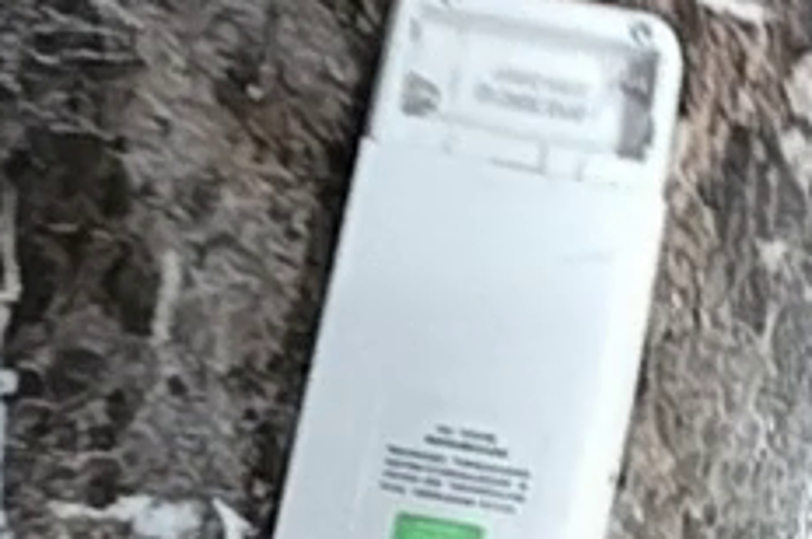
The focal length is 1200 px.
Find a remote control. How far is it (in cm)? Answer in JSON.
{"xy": [467, 369], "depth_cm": 19.9}
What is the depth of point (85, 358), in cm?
22.2
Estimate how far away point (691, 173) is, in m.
0.22
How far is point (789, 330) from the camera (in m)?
0.21
